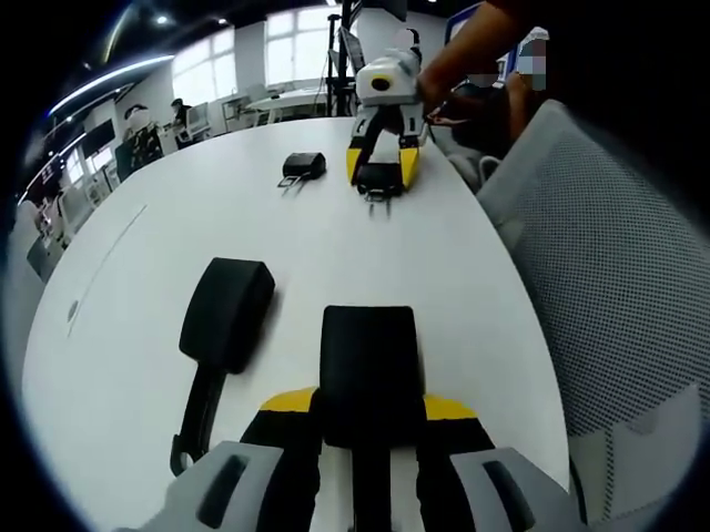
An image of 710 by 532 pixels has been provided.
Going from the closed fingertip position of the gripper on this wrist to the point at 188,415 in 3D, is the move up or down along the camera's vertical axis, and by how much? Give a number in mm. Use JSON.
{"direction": "down", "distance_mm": 23}

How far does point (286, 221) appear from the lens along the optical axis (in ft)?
0.72

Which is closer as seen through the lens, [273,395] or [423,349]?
[273,395]

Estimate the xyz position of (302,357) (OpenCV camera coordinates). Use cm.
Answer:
(-3.9, 4.6, 13.6)

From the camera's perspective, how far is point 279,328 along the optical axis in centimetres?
14.7

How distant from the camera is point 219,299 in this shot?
0.13m

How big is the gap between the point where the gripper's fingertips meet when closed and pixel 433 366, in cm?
4.2

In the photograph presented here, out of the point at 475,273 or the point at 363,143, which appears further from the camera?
the point at 363,143

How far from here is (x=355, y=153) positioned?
258 mm

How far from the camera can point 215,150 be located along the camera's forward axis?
435mm

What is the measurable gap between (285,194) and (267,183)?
5.1 cm

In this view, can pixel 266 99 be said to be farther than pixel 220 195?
Yes

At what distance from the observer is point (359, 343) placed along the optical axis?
10.9 cm

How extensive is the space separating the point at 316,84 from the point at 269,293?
369.5 cm

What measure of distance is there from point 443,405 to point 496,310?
10.0 centimetres

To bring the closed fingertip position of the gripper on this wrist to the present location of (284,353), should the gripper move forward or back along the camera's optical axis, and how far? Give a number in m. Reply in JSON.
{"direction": "forward", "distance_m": 0.021}

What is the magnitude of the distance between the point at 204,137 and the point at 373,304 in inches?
154.12

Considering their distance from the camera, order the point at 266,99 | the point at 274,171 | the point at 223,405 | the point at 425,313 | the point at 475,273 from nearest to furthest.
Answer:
the point at 223,405 < the point at 425,313 < the point at 475,273 < the point at 274,171 < the point at 266,99

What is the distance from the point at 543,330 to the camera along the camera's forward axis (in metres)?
0.17

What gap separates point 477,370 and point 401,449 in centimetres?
6.8

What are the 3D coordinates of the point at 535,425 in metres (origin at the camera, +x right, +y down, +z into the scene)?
(0.110, 0.092, 0.102)

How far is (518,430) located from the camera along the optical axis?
0.10 metres

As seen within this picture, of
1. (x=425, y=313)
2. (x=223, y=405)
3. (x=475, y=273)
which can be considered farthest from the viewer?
(x=475, y=273)

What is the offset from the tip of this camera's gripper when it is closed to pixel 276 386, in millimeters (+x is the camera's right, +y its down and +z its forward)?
(-57, 3, 8)

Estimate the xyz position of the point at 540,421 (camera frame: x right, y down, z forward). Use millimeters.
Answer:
(116, 92, 103)

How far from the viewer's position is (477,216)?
23.5 centimetres

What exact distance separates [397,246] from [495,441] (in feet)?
0.55
